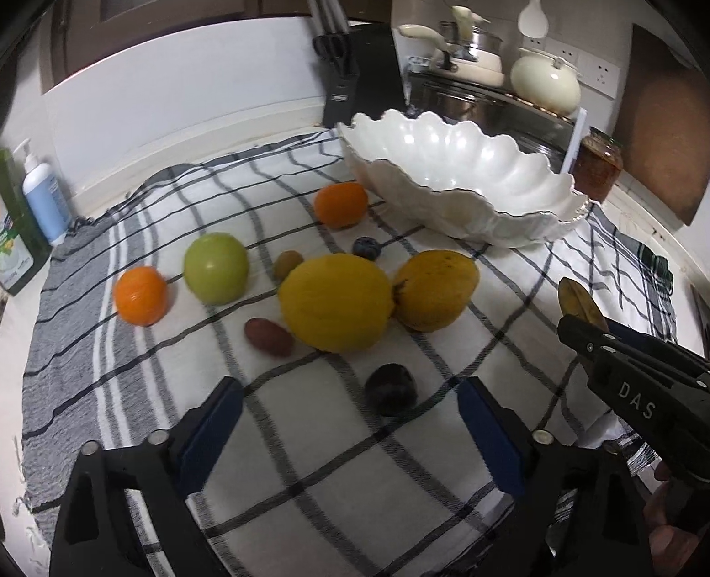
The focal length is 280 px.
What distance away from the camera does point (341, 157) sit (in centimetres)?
37.3

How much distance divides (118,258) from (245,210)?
15.4cm

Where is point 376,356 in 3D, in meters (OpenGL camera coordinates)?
(0.013, -0.040, -0.164)

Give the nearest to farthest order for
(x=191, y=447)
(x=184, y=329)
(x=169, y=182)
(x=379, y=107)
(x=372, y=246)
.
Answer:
(x=191, y=447) → (x=184, y=329) → (x=372, y=246) → (x=169, y=182) → (x=379, y=107)

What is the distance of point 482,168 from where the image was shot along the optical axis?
1.149ft

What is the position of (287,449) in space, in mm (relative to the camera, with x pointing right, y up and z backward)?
(-34, -81, -123)

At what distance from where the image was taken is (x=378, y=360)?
6.37 inches

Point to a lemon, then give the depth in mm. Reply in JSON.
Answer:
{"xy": [336, 303], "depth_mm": 134}

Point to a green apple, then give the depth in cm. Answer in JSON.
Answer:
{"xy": [215, 267], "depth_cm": 16.0}

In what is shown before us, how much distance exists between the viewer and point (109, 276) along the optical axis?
20.2 centimetres

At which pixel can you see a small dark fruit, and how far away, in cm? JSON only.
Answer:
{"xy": [366, 248], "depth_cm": 21.5}

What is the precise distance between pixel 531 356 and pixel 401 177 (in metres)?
0.16

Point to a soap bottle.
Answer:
[41,197]

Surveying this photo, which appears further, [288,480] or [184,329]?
[184,329]

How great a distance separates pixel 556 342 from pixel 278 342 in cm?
19.9

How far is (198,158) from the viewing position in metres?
0.40

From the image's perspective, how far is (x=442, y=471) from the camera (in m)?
0.12

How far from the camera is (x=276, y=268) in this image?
19.5 centimetres

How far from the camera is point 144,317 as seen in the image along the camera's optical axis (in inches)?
6.13

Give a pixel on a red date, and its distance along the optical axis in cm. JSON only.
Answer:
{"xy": [268, 337], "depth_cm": 15.3}

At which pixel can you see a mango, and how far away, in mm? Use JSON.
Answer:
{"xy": [436, 289], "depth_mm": 157}

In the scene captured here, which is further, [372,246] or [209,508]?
[372,246]

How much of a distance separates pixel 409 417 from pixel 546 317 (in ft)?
0.47
